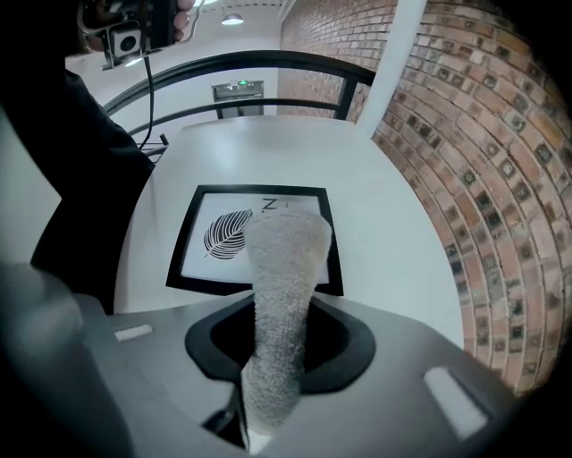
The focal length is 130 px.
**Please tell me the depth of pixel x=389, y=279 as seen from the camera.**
Around 5.9in.

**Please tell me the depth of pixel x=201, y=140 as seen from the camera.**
Around 10.7in.

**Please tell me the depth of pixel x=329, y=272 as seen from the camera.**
Around 5.8in.

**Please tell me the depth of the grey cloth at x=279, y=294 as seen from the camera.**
Around 3.2in.

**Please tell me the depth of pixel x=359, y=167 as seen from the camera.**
Around 10.1in.

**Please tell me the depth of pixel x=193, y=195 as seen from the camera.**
Around 7.4in.

